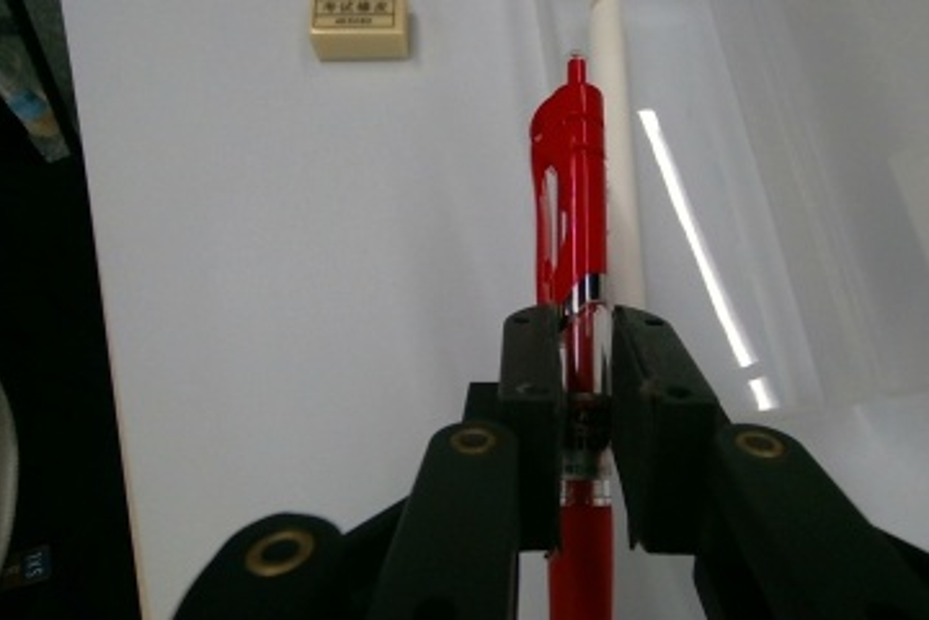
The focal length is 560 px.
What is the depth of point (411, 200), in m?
0.183
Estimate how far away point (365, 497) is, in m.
0.153
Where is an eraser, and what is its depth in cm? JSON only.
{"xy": [359, 29], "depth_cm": 18.9}
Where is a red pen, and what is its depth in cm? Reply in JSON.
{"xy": [571, 195], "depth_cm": 9.4}
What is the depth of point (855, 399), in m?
0.168
